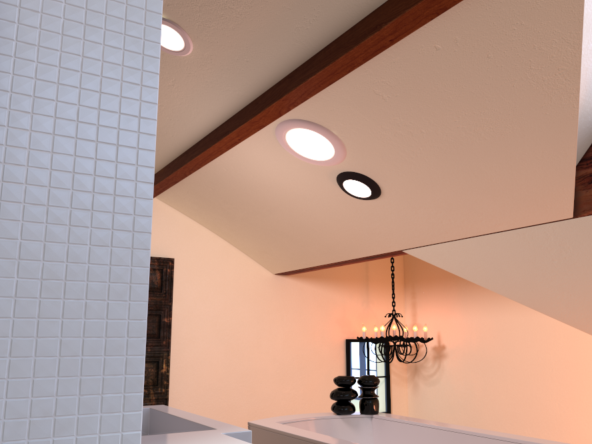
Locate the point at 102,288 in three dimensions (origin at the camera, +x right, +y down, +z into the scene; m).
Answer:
(-0.19, 0.07, 0.58)

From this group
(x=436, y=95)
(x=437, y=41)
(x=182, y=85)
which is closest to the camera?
(x=437, y=41)

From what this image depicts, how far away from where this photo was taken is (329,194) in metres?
3.20

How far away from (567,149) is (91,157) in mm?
1989

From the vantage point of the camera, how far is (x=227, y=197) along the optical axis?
3.78 metres

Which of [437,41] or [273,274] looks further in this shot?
[273,274]

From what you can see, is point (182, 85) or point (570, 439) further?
point (570, 439)

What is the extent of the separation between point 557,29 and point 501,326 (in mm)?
2994

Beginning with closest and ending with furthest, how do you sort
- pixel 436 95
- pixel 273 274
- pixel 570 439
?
pixel 436 95 < pixel 570 439 < pixel 273 274

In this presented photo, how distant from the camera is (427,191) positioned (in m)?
2.78

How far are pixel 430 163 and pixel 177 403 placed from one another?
2.55 m

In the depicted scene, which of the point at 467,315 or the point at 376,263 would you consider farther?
the point at 376,263

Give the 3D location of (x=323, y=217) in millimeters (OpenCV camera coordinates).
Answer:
(162, -25, 3465)

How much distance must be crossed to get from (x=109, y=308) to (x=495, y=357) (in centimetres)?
424

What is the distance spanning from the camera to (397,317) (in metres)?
5.21

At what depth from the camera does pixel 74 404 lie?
21.6 inches

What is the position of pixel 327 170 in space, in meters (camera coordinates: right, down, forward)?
(0.16, -0.26, 3.00)

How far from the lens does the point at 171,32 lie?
8.14 feet

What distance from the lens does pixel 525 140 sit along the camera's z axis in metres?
2.23

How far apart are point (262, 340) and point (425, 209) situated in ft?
6.75

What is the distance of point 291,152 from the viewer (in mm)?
2957

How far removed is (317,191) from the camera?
323cm

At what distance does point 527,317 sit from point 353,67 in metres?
2.74
